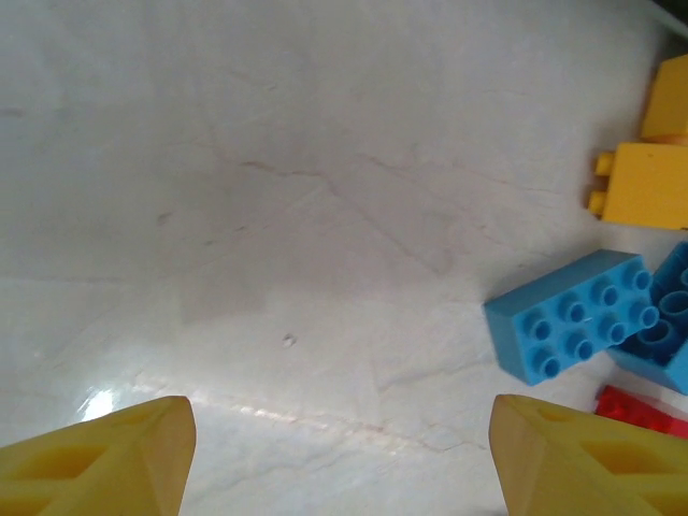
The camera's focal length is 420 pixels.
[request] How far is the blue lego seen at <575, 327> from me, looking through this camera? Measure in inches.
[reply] 6.5 in
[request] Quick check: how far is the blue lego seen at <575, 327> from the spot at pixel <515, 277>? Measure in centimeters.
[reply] 2.9 cm
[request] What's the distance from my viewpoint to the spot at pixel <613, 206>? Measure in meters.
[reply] 0.166 m
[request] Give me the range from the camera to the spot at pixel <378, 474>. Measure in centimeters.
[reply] 17.3 cm
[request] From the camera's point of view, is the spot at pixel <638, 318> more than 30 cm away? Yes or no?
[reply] no
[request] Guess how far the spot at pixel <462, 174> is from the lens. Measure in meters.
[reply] 0.163 m
